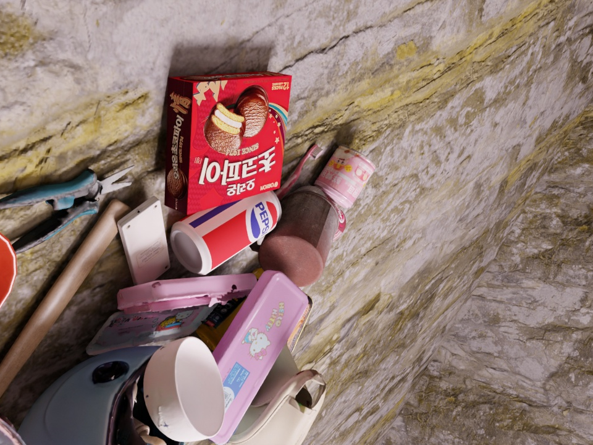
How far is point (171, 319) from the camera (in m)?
0.680
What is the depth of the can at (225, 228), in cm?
69.2
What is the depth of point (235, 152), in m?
0.599
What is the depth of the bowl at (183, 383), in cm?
58.9
